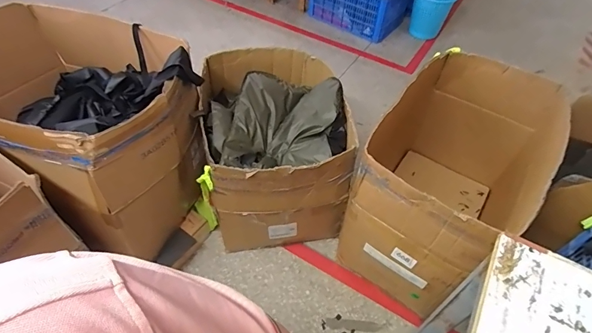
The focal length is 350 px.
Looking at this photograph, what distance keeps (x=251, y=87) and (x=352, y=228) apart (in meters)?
0.570

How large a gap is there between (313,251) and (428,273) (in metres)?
0.474

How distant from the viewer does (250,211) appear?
3.692 feet

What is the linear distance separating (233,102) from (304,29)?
140.8 cm

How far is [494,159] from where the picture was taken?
1398 mm

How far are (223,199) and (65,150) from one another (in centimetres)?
43.6

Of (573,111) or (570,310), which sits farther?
(573,111)

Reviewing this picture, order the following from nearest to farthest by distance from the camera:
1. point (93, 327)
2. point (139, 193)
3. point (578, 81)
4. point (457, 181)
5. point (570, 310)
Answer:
point (93, 327) < point (570, 310) < point (139, 193) < point (457, 181) < point (578, 81)

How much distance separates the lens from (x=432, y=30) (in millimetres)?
2249

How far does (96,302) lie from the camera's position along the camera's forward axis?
171 millimetres

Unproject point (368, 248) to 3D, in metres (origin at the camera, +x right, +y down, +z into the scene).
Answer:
(0.229, 0.259, 1.118)

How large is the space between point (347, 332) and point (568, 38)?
230.8cm

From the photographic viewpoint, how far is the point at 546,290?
550mm

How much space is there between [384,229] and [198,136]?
2.155 feet

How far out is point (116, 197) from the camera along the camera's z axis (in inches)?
34.71

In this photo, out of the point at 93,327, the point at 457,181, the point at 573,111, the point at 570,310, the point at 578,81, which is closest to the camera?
the point at 93,327

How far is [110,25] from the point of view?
1.077m

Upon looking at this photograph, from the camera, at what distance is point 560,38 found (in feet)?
7.380

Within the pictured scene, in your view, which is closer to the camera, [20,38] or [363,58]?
[20,38]

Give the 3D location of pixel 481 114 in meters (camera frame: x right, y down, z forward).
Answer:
(0.703, -0.199, 1.348)

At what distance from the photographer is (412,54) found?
7.215ft

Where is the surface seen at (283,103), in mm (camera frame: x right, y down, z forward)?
(-42, -219, 1229)

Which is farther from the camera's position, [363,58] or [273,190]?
[363,58]
